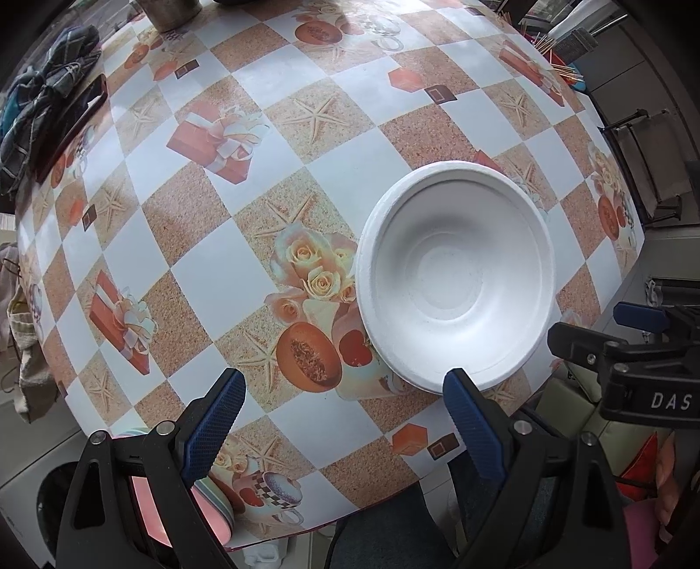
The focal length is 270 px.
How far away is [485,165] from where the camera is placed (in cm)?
17.9

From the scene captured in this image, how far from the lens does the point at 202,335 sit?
0.18m

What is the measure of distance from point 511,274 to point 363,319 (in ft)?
0.36

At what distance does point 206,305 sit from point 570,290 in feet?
1.03

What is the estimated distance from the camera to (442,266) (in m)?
0.18

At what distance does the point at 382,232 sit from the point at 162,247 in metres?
0.17

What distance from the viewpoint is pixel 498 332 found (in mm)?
159

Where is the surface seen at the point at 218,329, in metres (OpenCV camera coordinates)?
(-0.093, 0.023, 0.180)

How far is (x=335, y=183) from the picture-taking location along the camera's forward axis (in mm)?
177

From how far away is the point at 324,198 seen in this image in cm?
17.7

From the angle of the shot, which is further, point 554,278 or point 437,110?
point 437,110

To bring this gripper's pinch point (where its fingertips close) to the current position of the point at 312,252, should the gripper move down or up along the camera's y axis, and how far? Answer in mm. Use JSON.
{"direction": "up", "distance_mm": 65}

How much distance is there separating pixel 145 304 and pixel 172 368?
5.6 centimetres

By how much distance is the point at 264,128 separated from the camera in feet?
0.56

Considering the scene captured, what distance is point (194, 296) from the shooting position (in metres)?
0.18

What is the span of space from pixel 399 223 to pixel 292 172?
87mm

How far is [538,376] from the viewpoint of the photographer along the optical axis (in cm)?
19.4

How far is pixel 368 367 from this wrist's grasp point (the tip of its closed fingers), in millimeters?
62

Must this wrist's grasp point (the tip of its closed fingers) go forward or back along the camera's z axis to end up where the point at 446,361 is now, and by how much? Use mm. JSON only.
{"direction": "forward", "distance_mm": 26}

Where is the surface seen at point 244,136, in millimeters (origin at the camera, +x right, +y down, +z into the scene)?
(-77, -123, 170)

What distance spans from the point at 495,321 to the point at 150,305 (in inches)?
10.15

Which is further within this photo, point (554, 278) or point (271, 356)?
point (271, 356)

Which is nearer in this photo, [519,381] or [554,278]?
[554,278]

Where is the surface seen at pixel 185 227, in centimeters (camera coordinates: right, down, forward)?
(-12.0, -5.3, 17.2)

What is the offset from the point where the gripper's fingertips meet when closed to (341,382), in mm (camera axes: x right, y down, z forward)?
(-3, 26, 58)
